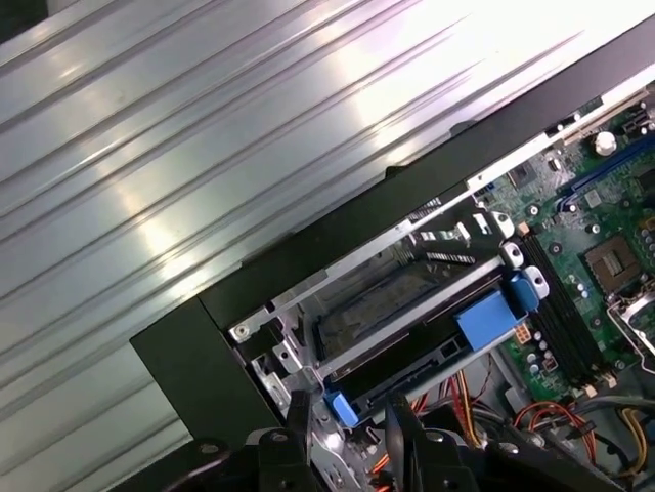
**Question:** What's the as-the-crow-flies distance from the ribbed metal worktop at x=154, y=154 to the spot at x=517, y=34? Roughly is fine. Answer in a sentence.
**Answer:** The straight-line distance between the ribbed metal worktop at x=154, y=154 and the spot at x=517, y=34 is 13 in.

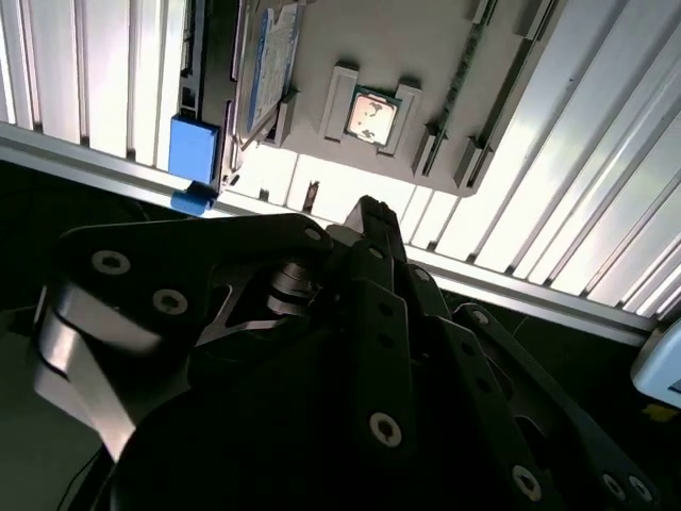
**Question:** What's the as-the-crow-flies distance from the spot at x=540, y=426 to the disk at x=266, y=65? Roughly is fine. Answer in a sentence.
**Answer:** The straight-line distance between the spot at x=540, y=426 and the disk at x=266, y=65 is 8 in.

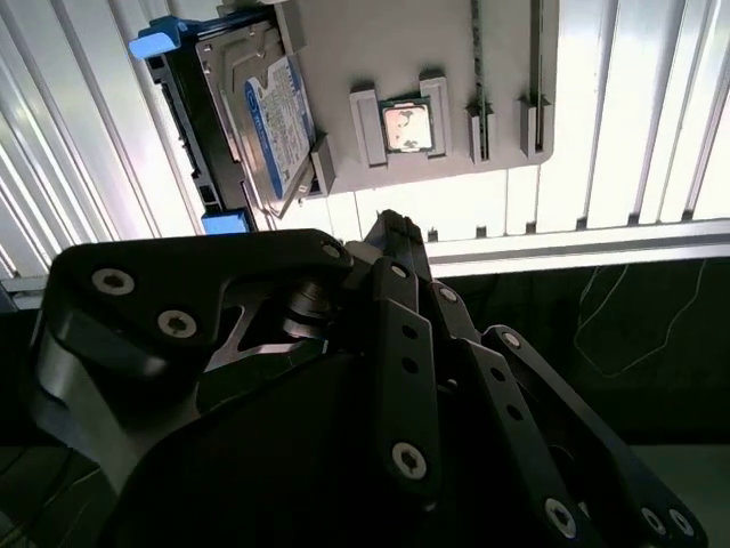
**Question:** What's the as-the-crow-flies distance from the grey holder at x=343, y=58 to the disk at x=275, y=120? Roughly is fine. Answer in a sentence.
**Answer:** The straight-line distance between the grey holder at x=343, y=58 and the disk at x=275, y=120 is 4 in.

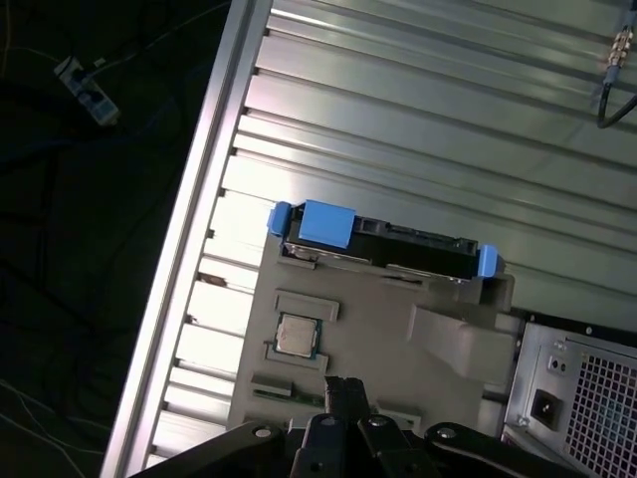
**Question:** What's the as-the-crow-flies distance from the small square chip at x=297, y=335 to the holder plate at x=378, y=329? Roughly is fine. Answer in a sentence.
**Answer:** The straight-line distance between the small square chip at x=297, y=335 and the holder plate at x=378, y=329 is 3 in.

